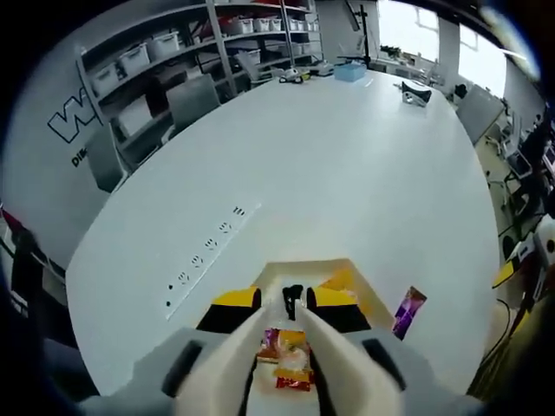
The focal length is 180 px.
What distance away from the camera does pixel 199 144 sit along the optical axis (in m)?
0.56

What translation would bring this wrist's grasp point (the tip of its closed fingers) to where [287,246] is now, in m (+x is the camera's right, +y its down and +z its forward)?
(0.013, 0.011, 0.163)

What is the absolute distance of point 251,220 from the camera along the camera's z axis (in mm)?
330

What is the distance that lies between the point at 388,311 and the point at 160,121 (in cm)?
196.8

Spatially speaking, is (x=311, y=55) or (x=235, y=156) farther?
(x=311, y=55)

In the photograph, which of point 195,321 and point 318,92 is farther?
point 318,92

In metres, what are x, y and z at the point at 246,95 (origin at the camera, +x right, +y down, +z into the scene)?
(-0.184, -0.600, 0.837)

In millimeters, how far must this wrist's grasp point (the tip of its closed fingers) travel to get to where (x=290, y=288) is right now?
116

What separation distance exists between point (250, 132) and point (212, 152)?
0.14 meters

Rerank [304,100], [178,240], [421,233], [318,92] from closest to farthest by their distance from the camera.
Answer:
[421,233], [178,240], [304,100], [318,92]

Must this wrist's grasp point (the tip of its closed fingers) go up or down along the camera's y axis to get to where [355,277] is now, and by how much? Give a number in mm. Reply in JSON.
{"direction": "down", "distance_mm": 42}

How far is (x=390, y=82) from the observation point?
829mm

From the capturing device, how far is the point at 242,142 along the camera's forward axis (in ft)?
1.67

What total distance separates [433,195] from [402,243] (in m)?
0.16

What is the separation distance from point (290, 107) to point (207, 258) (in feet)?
1.96

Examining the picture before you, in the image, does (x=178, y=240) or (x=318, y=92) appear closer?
(x=178, y=240)

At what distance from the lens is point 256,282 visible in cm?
22.8

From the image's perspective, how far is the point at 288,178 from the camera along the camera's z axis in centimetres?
38.2

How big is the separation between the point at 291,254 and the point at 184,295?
0.651 ft

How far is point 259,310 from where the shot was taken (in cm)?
8.5

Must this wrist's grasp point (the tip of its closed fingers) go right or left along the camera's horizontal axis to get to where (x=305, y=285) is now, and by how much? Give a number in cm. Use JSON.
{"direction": "right", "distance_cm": 3.6}

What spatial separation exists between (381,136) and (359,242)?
34.9cm

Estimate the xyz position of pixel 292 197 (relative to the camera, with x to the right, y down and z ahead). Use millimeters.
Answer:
(22, -20, 348)

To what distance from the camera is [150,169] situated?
0.54m

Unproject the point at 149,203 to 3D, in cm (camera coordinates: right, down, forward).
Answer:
(-37.1, -1.3, 42.0)

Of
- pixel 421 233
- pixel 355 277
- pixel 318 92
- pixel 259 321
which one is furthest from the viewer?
pixel 318 92

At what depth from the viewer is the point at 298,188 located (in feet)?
1.18
